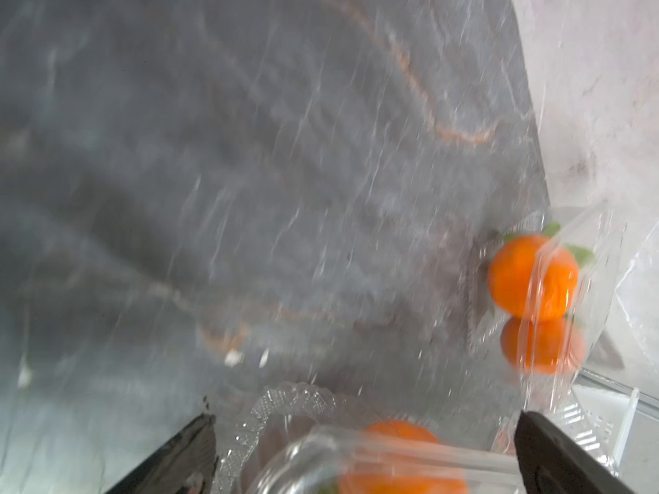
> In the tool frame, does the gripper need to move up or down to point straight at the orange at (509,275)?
Down
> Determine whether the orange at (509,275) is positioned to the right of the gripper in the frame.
Yes
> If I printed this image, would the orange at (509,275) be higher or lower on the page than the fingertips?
Higher
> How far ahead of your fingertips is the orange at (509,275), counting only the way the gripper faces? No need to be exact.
14 cm
